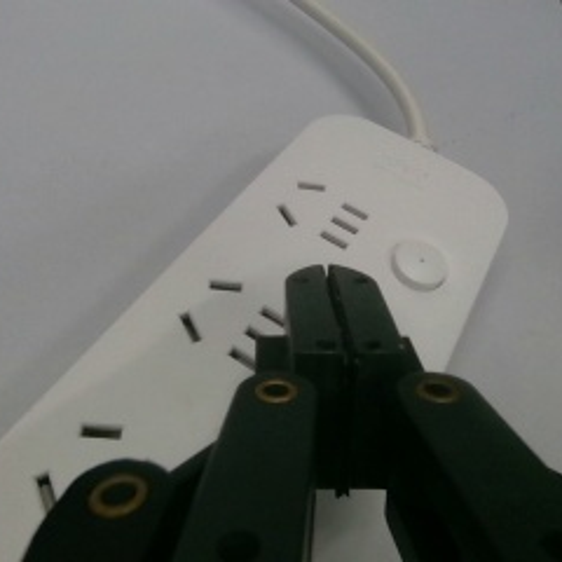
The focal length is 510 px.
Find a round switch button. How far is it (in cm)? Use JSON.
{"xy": [420, 261], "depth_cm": 12.9}
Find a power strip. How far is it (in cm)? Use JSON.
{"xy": [387, 195], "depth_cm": 14.3}
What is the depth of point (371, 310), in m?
0.086
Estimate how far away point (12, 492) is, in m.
0.088
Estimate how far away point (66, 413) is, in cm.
9.7
